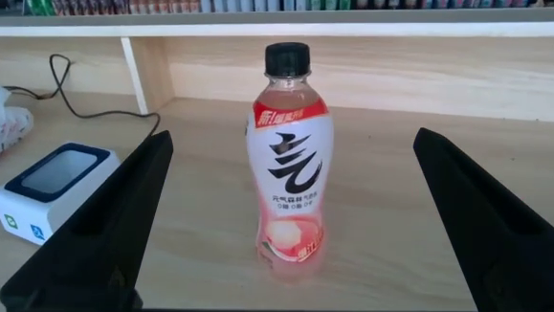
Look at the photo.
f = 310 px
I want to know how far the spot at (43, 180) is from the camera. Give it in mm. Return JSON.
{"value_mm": 346}
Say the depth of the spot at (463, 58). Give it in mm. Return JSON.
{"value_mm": 511}
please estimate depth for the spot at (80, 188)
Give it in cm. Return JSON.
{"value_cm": 33.2}
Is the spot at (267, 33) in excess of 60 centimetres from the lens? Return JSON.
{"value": false}
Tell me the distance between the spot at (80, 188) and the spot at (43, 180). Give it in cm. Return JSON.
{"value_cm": 5.4}
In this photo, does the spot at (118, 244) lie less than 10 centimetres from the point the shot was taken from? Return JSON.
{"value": true}
